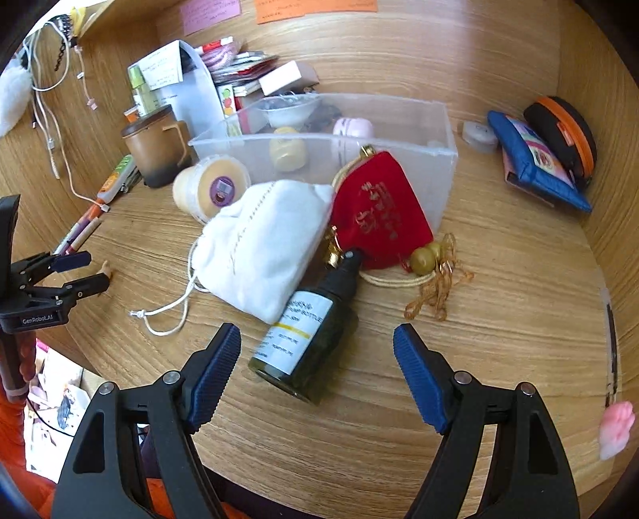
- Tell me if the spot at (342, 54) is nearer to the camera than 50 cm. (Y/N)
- Y.
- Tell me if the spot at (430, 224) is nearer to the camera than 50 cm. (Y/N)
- Y.
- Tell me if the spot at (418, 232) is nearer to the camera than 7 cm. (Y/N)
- N.
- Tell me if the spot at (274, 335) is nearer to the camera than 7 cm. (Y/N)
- N.
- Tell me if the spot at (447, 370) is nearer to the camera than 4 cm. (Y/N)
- N.
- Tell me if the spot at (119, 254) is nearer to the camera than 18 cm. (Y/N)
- N.
